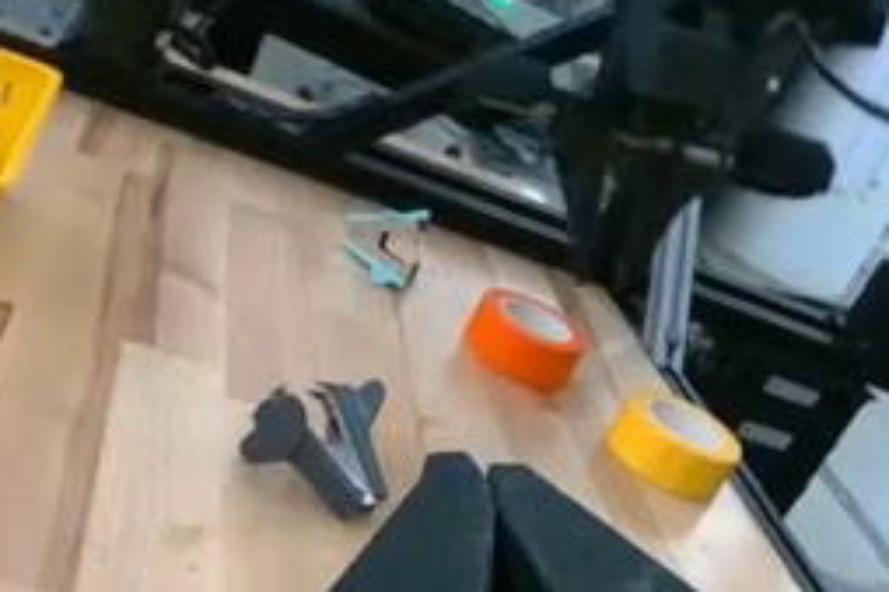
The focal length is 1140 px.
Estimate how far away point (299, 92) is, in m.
0.886
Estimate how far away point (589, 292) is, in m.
0.825
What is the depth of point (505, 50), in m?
0.814
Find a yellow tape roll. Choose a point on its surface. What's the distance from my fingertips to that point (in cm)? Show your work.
Where the fingertips would meet: pixel (485, 512), depth ~ 11.0 cm
Yellow tape roll: pixel (670, 443), depth ~ 55.8 cm
Forward = object depth - fingertip depth = 55.8 - 11.0 = 44.8 cm
Right of the fingertips ~ 13.3 cm
Down from the fingertips ~ 4.5 cm
Distance = sqrt(forward**2 + right**2 + down**2) = sqrt(44.8**2 + 13.3**2 + 4.5**2) = 46.9 cm
